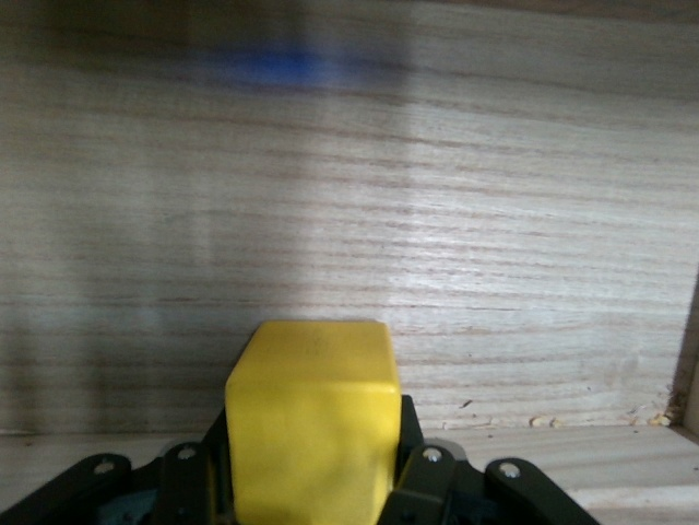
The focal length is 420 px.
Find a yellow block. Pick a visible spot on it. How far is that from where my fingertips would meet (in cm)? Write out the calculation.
Where the fingertips would meet: pixel (324, 418), depth ≈ 16.4 cm
Yellow block: pixel (314, 388), depth ≈ 11.8 cm
Forward = object depth − fingertip depth = 11.8 − 16.4 = -4.6 cm
Right of the fingertips ≈ 0.0 cm
Down from the fingertips ≈ -2.5 cm
Straight-line distance = √(forward² + right² + down²) = √((-4.6)² + 0.0² + (-2.5)²) = 5.2 cm
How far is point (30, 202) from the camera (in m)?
0.148
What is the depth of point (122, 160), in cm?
14.9
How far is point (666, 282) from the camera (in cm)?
18.2
